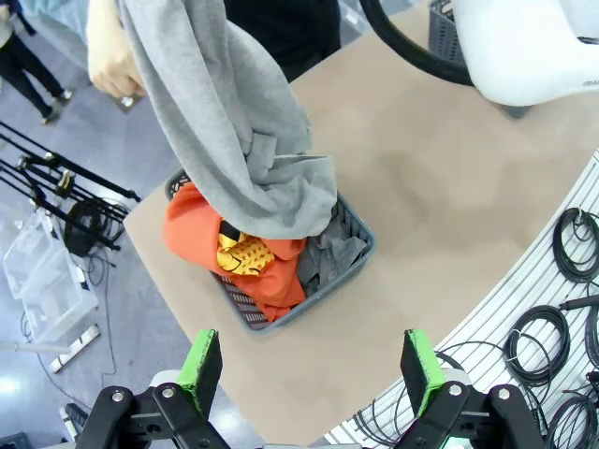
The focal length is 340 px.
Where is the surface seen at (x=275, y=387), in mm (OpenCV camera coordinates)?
(-40, 283, 542)

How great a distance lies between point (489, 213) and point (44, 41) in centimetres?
446.7

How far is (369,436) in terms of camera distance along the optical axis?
0.595 meters

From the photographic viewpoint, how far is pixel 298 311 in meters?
0.465

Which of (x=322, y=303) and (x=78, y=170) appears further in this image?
(x=78, y=170)

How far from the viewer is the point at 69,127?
2.077 meters

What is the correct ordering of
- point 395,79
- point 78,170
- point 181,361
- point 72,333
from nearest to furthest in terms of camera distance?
point 395,79 → point 78,170 → point 181,361 → point 72,333

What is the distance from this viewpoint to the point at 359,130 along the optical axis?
25.81 inches

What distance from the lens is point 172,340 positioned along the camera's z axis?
150.5 cm

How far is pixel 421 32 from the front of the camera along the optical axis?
2.326 feet

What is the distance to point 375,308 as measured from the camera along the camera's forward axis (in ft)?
1.816

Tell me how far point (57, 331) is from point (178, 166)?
120.9 cm

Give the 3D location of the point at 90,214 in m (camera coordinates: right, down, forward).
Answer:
(-1.254, -0.060, 1.780)

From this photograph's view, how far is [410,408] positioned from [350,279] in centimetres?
32.7

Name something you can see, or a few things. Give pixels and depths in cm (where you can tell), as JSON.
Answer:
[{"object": "sweatshirt", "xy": [235, 140]}, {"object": "orange T-shirt", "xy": [201, 235], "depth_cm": 41.0}]

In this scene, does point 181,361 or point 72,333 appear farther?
point 72,333

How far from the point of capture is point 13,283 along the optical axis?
162.2 centimetres

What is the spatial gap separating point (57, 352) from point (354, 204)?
1.820m
